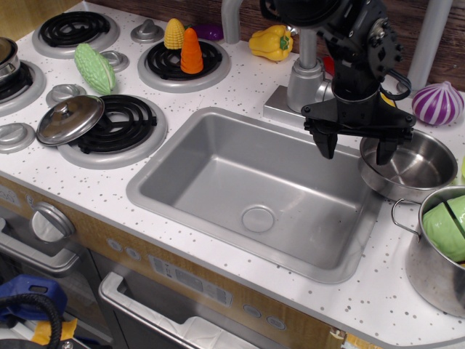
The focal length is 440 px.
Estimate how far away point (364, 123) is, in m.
0.399
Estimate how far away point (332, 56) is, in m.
0.359
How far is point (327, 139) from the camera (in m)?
0.435
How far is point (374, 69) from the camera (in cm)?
33.0
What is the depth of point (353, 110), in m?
0.387
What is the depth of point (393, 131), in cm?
40.6
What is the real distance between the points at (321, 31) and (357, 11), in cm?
2.7
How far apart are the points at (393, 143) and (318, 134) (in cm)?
7.0
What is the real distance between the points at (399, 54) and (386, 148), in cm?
9.8
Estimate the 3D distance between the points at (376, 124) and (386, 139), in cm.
1.9
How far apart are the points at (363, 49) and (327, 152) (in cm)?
15.7
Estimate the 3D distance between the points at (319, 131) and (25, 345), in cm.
30.2
